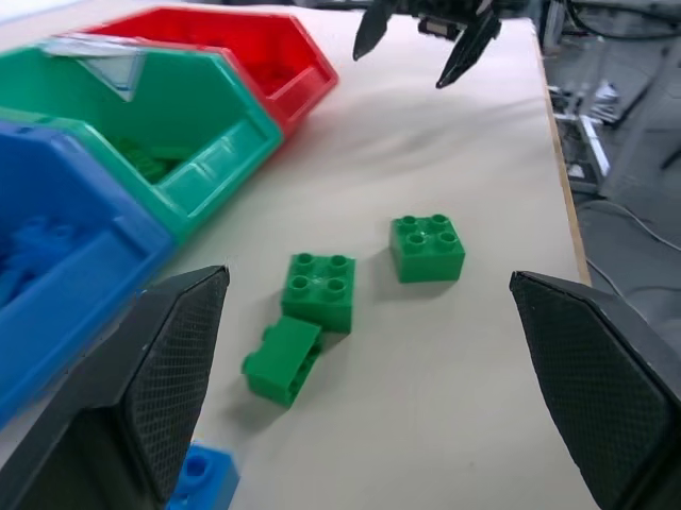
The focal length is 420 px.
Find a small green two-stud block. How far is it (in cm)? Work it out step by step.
Pixel: (320, 282)
Endpoints: (284, 290), (353, 294)
Apparent size = √((353 - 284)² + (294 - 290)²) = 69 px
True size ≈ 3.2 cm
Depth = focal length × true size / apparent size = 420 × 3.2 / 69 = 19.5 cm
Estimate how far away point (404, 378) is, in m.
0.18
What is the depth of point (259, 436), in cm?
16.0
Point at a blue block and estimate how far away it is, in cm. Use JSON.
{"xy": [209, 477], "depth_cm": 13.1}
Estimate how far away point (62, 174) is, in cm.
18.0
